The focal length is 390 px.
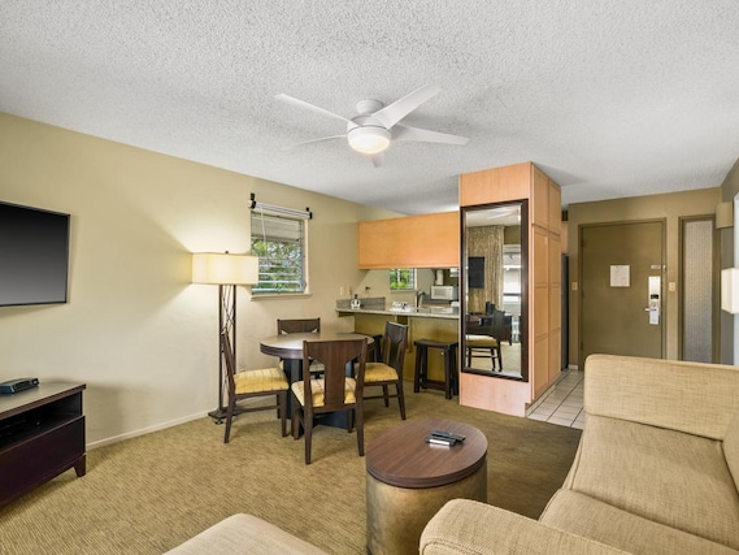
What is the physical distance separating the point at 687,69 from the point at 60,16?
3.10m

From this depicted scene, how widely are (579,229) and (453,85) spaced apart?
4.26 m

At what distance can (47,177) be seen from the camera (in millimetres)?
2954

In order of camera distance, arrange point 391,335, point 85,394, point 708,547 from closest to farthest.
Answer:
point 708,547
point 85,394
point 391,335

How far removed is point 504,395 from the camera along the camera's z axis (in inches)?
150

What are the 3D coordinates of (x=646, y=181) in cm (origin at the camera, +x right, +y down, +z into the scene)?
(321, -111, 442)

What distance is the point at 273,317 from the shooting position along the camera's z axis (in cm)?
455

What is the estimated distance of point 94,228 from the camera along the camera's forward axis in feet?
10.5

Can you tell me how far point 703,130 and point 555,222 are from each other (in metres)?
1.62

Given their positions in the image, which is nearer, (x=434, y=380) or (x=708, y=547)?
(x=708, y=547)

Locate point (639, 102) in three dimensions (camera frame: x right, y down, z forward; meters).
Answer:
(1.74, -1.13, 2.46)

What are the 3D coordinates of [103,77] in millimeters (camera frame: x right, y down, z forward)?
(-1492, -1125, 2282)

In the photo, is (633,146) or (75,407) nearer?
(75,407)

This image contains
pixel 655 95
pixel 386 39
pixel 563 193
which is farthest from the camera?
pixel 563 193

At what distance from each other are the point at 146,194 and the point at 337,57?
7.66ft

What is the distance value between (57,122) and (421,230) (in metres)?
3.60

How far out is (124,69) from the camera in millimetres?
2195

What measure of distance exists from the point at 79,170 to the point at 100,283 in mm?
878

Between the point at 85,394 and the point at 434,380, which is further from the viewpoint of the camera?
the point at 434,380

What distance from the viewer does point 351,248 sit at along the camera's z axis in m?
5.60

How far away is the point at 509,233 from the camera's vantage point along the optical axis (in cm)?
384

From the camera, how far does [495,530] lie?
0.81 metres

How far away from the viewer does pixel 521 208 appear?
371 centimetres
